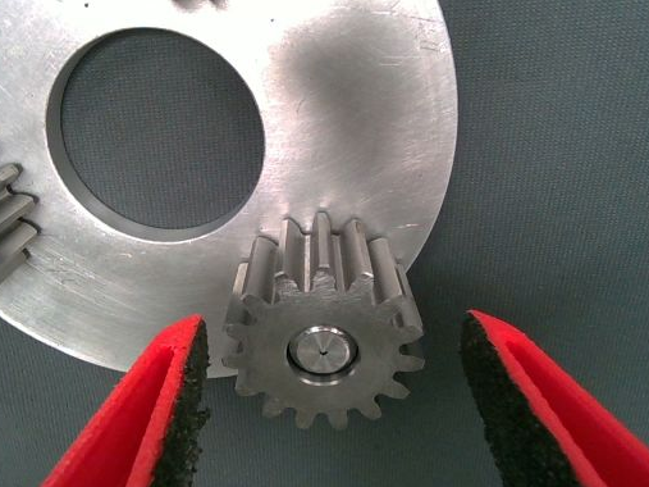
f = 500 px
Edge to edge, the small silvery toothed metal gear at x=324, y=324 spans 4 cm.
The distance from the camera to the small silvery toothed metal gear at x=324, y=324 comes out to 10 cm.
